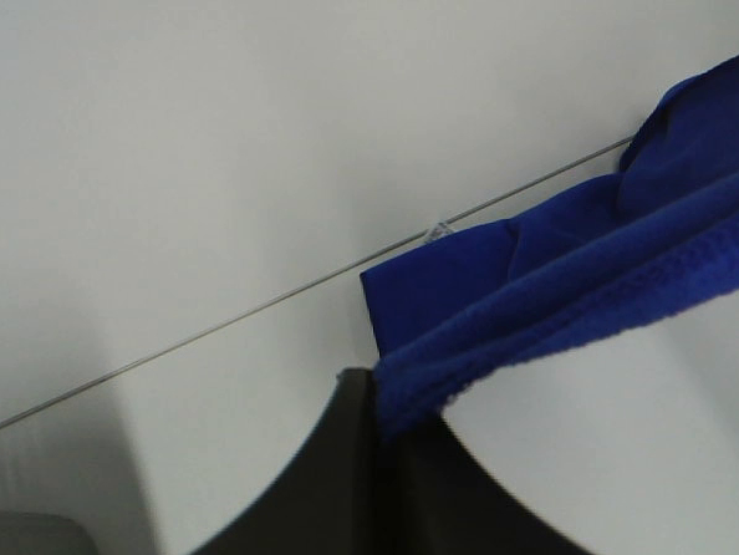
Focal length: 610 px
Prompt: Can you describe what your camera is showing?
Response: The dark tips of my gripper are at a blue cloth, which lies over a pale surface with a thin straight line running across it.

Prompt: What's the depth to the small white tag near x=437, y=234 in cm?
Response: Its depth is about 47.9 cm.

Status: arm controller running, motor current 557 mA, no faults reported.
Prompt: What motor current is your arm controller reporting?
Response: 557 mA

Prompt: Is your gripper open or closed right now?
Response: Closed, or nearly so

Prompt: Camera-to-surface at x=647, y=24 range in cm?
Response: I'd estimate 53.1 cm.

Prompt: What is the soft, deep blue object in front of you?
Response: A piece of cloth

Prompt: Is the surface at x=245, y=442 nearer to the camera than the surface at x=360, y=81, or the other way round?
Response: The surface at x=245, y=442 sits closer.

